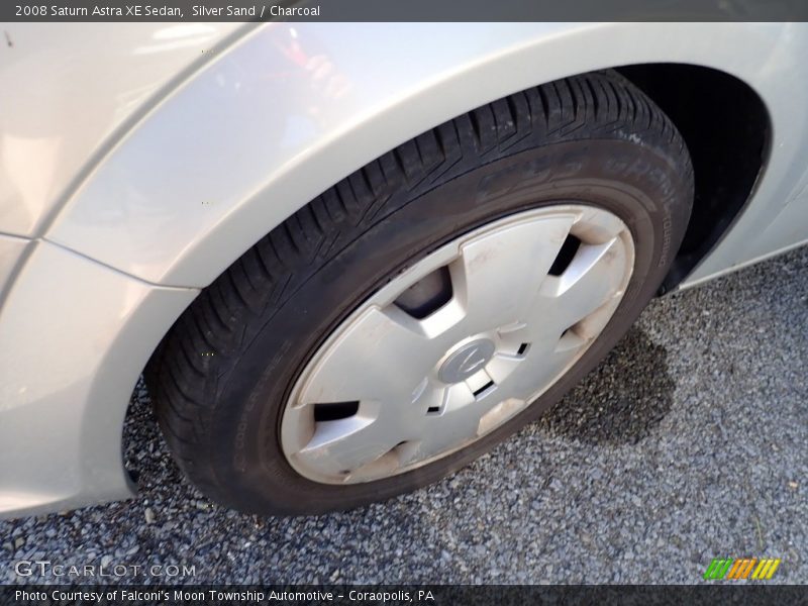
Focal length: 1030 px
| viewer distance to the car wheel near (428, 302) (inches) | 42.3 |
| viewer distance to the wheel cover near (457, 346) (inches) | 43.8 |
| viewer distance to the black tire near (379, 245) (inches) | 37.9 |
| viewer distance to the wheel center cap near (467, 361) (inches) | 45.0 |
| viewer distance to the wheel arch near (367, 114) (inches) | 34.0 |
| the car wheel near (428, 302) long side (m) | 0.612 |
